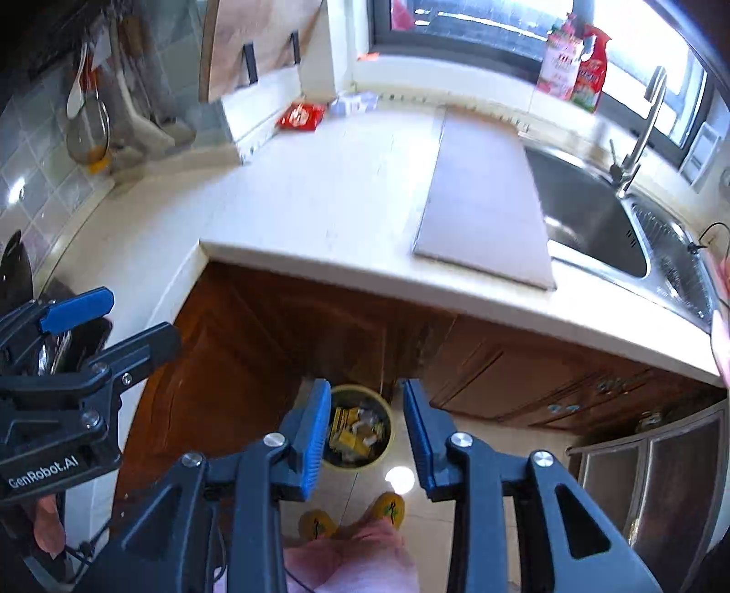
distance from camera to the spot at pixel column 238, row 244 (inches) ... 11.4
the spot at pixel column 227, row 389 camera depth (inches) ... 19.2
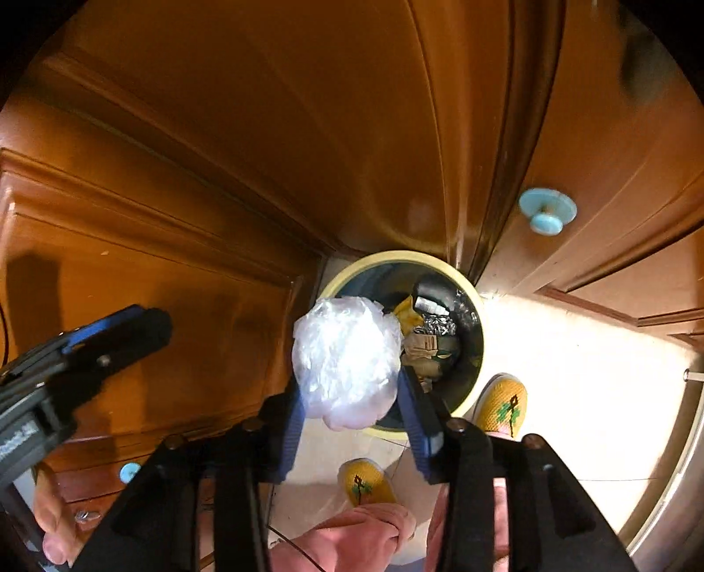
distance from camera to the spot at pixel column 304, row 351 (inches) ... 4.7
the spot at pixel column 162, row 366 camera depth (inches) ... 10.0
